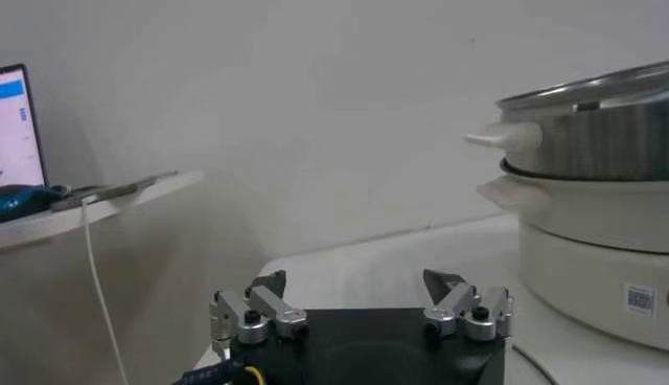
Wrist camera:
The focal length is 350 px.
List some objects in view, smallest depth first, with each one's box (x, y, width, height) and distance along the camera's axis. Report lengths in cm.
white electric steamer pot: [466, 62, 203, 287]; 26.3 cm
blue computer mouse: [0, 185, 63, 38]; 38.0 cm
laptop: [0, 64, 47, 122]; 61.6 cm

